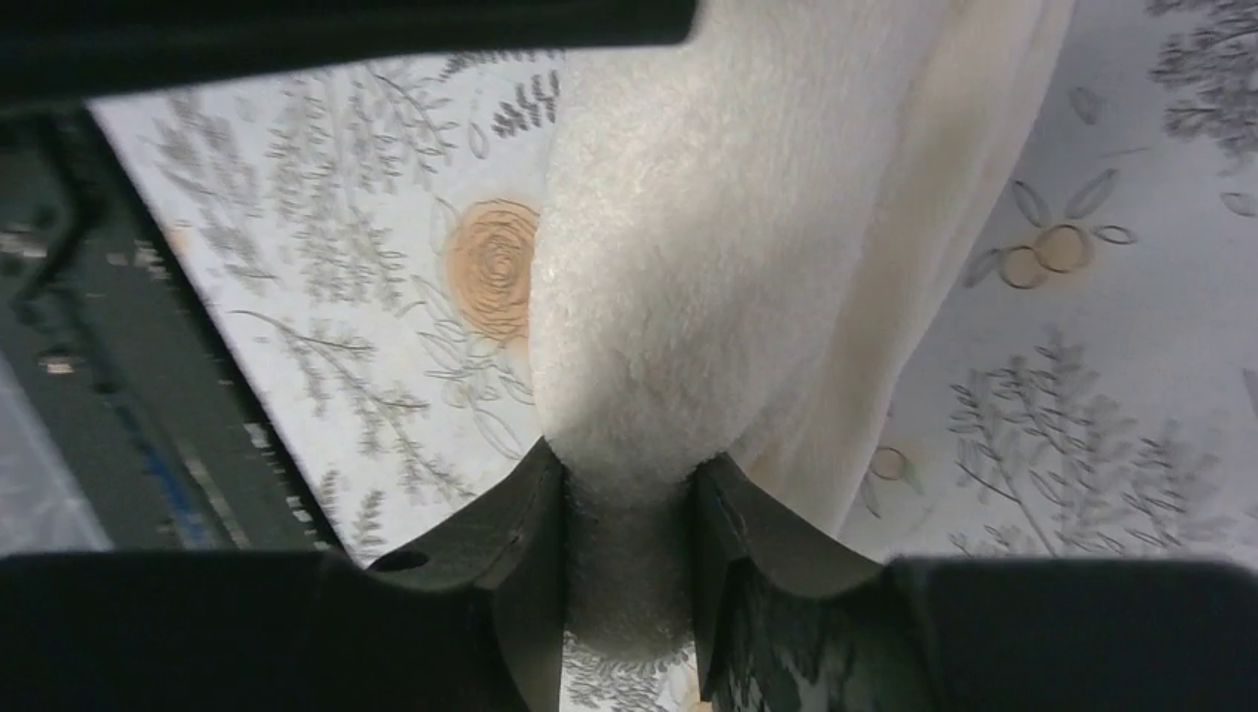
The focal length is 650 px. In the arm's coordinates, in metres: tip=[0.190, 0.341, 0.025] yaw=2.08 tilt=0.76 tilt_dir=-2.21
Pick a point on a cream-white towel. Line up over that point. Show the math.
Cream-white towel: pixel (784, 156)
Where the gripper would land: (663, 412)
Offset right in the picture ≈ 0.037 m
Offset up in the picture ≈ 0.058 m
Picture right, in the arm's axes = (cos(yaw), sin(yaw)) = (cos(2.08), sin(2.08)) = (-0.487, 0.873)
Picture up, in the arm's axes = (-sin(yaw), cos(yaw)) = (-0.873, -0.487)
Move = offset right × picture right + offset up × picture up = 0.037 × (-0.487, 0.873) + 0.058 × (-0.873, -0.487) = (-0.069, 0.004) m
Target = tip + move = (0.190, 0.341) + (-0.069, 0.004) = (0.121, 0.345) m
Distance to move = √((-0.069)² + 0.004²) = 0.069 m
Lined up to begin with (within 0.02 m)? 0.069 ≥ 0.02, so no
